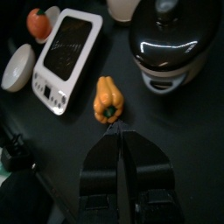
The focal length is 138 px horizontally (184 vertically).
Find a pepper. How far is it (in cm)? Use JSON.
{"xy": [107, 98], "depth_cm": 21.7}
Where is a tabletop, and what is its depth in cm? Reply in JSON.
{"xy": [197, 140], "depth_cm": 18.9}
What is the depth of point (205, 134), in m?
0.19
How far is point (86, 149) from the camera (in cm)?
26.8
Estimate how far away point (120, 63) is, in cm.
27.8
